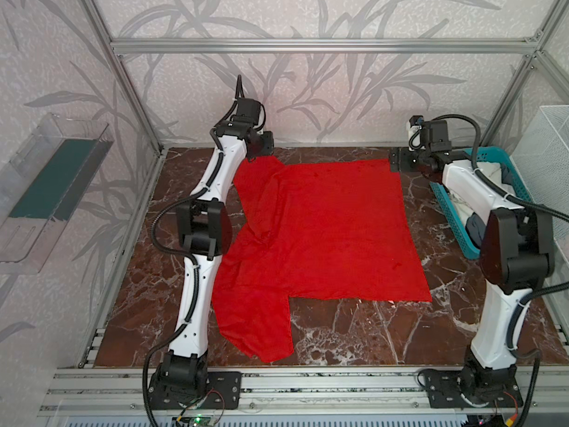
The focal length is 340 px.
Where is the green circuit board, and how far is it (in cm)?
(180, 425), 72.6 cm
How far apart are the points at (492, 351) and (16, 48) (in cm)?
108.3
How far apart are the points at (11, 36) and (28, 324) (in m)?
0.582
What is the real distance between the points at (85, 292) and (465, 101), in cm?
126.7
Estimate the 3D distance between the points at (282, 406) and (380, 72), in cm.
93.1
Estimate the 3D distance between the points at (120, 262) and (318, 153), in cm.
71.0
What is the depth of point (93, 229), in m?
0.925
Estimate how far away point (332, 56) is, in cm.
102.8
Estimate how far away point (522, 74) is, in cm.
103.5
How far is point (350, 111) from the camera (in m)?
1.187
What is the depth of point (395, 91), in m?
1.126
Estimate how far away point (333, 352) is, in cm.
80.6
